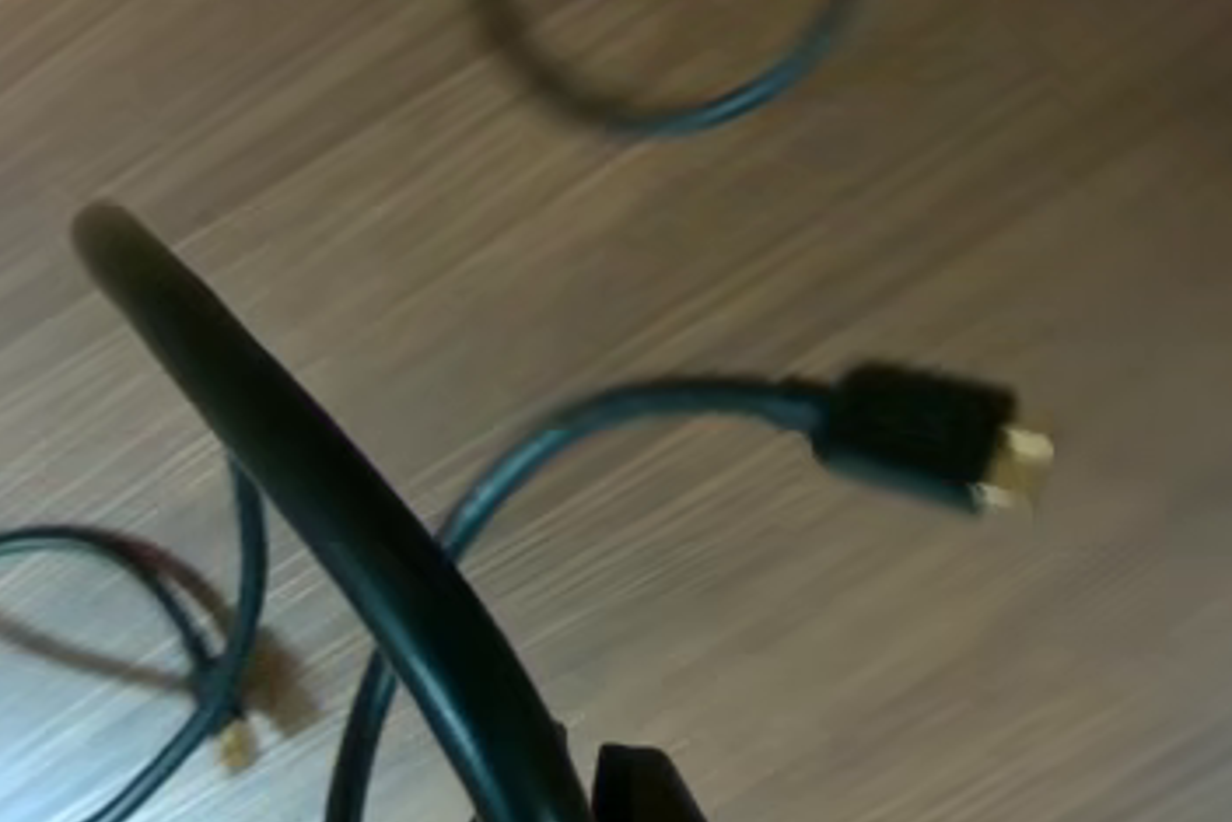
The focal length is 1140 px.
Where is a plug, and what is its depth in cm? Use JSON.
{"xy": [922, 435], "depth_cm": 30.0}
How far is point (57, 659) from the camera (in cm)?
33.2
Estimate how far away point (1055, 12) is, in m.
0.30
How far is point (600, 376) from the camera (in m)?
0.31
